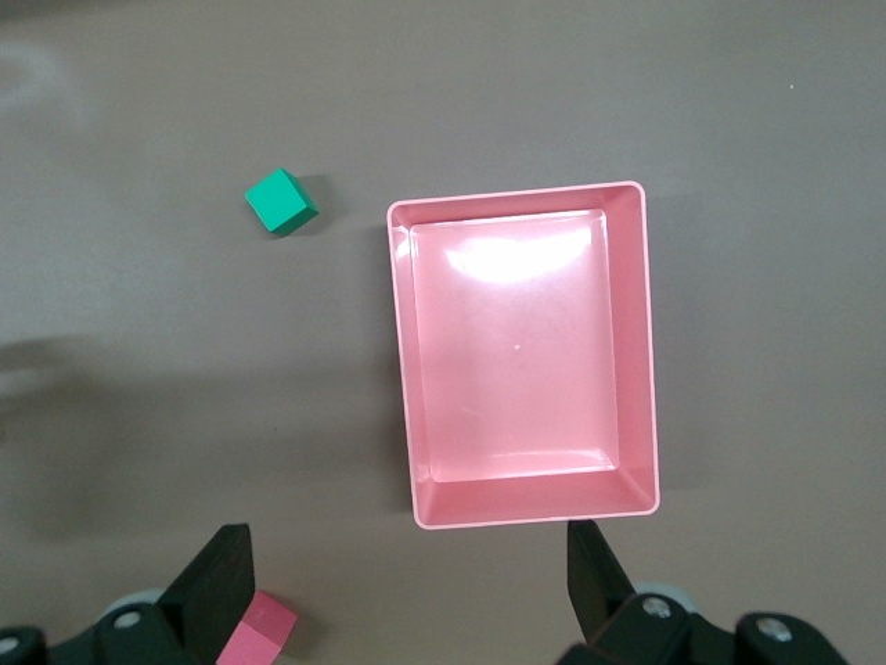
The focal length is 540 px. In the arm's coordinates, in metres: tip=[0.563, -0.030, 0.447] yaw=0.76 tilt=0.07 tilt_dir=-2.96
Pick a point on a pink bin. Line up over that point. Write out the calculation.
Pink bin: pixel (634, 348)
Going straight down, the gripper lands at: (456, 356)
Offset right in the image ≈ 0.184 m
Offset up in the image ≈ 0.013 m
Image right, in the arm's axes = (cos(yaw), sin(yaw)) = (cos(0.76), sin(0.76)) = (0.725, 0.689)
Image up, in the arm's axes = (-sin(yaw), cos(yaw)) = (-0.689, 0.725)
Move = offset right × image right + offset up × image up = 0.184 × (0.725, 0.689) + 0.013 × (-0.689, 0.725) = (0.124, 0.136) m
New position = tip + move = (0.563, -0.030) + (0.124, 0.136) = (0.687, 0.106) m
Distance to move = √(0.124² + 0.136²) = 0.184 m
Lined up to begin with (within 0.02 m)? 0.184 ≥ 0.02, so no
